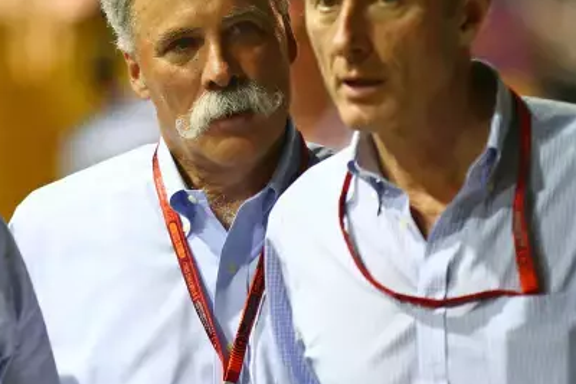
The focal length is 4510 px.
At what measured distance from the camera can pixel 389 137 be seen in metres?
5.35

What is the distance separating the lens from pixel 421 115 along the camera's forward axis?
5271mm

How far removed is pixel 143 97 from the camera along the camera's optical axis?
21.2 ft

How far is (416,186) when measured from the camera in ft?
17.6

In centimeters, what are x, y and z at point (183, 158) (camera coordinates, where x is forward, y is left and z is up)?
(653, 15, 5)

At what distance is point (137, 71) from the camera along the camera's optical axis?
6.39 m

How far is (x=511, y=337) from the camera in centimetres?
509

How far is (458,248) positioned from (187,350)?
4.23 feet

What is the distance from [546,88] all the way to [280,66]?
12098 millimetres

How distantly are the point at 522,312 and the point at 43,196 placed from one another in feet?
6.45

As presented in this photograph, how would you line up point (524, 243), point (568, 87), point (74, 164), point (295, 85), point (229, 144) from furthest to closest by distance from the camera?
1. point (74, 164)
2. point (568, 87)
3. point (295, 85)
4. point (229, 144)
5. point (524, 243)

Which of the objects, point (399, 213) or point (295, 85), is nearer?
point (399, 213)

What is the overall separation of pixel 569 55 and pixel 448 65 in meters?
33.5

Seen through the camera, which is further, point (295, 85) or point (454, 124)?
point (295, 85)

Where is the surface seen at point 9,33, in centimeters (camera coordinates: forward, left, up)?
(2345, 145, 82)

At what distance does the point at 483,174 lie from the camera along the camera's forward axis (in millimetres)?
5237

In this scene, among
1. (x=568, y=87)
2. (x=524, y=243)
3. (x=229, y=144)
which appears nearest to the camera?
(x=524, y=243)

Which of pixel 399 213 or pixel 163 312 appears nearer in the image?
pixel 399 213

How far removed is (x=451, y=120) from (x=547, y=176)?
0.57 ft

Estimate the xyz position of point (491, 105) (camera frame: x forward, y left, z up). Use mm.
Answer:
(5387, -243, 103)

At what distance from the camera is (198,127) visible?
612 cm

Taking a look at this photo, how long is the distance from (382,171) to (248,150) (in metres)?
0.75

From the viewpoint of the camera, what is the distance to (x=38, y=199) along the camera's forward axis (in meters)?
6.97
